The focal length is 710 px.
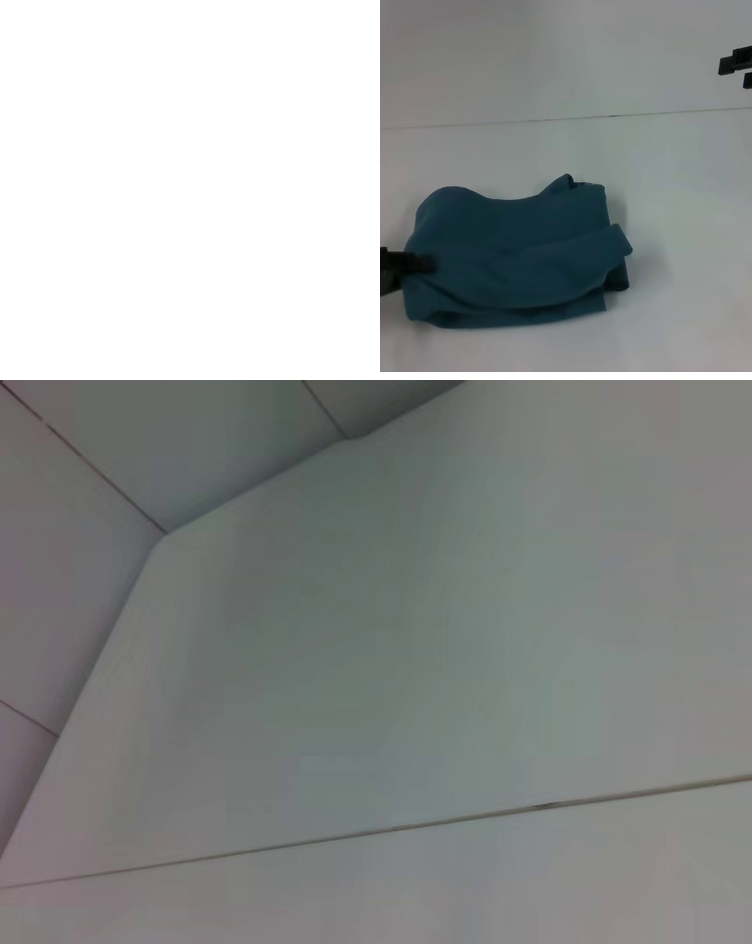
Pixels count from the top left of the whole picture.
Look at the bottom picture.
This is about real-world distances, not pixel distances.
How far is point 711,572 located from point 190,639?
63.2 centimetres

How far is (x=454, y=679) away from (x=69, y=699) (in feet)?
2.23

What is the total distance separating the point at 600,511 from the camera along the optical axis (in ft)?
1.91

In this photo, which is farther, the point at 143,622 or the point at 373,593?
the point at 143,622

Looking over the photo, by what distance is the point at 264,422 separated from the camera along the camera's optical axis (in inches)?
38.60

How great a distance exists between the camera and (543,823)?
445 mm

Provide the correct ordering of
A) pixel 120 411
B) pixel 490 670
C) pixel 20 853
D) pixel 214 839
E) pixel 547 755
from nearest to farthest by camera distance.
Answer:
pixel 547 755, pixel 490 670, pixel 214 839, pixel 20 853, pixel 120 411

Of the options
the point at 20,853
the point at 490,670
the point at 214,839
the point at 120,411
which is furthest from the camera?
the point at 120,411

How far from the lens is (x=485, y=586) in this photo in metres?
0.61

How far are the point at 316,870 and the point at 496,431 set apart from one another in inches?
19.05

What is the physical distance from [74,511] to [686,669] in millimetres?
923

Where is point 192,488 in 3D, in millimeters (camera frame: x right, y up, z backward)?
(-293, 270, -1099)

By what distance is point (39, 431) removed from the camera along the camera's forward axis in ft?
3.38

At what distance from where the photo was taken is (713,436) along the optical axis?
55.4 centimetres

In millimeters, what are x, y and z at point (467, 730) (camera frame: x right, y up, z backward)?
(62, -49, -530)

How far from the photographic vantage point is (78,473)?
42.38 inches

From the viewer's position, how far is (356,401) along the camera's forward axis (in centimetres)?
92.8

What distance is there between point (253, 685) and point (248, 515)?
365 millimetres

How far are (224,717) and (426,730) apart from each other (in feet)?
0.92

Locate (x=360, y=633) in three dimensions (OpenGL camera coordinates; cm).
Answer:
(-2.2, 2.9, -68.5)

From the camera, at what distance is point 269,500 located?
1011mm

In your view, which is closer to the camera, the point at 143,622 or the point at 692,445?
the point at 692,445
